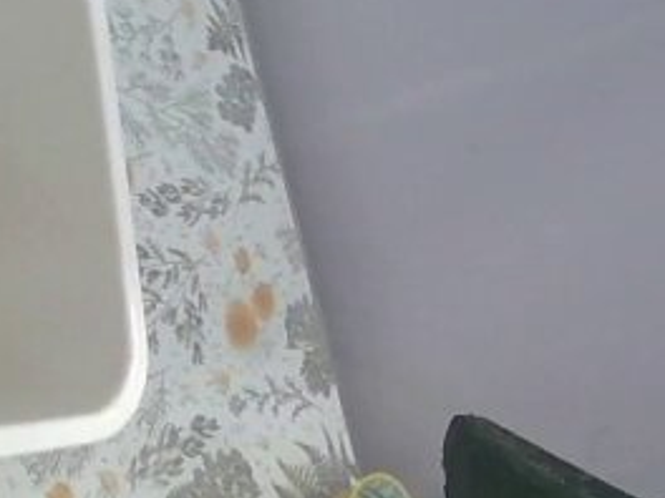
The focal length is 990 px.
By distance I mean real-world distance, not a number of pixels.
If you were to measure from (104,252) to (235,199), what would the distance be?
0.37 metres

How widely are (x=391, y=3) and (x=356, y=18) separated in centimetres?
3.4

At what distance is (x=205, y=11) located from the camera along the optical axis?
32.45 inches

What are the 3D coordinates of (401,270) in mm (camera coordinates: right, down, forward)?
(57, 20, 883)

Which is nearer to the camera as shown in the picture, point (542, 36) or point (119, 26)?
point (119, 26)

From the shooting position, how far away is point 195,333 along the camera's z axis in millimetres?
725

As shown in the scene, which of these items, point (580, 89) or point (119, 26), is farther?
point (580, 89)

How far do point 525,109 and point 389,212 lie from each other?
143mm

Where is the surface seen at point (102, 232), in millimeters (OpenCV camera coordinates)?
(-104, -7, 437)

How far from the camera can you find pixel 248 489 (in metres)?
0.74

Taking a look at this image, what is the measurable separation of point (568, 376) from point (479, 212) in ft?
0.49

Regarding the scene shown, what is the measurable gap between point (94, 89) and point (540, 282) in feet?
1.57

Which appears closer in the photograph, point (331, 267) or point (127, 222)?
point (127, 222)

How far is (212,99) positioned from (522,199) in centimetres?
26.0

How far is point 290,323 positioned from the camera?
833mm

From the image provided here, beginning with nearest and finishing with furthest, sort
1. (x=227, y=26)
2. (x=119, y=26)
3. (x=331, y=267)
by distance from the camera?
(x=119, y=26), (x=227, y=26), (x=331, y=267)

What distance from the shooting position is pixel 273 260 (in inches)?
32.69

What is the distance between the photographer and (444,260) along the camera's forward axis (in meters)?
0.86

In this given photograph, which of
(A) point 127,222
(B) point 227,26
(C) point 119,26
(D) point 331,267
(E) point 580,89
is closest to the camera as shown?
(A) point 127,222

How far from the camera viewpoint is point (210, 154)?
0.79 metres

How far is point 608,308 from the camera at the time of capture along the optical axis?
80.6cm

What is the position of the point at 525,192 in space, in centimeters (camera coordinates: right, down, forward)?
(14.8, -4.3, 82.3)

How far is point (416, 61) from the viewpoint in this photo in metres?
0.85
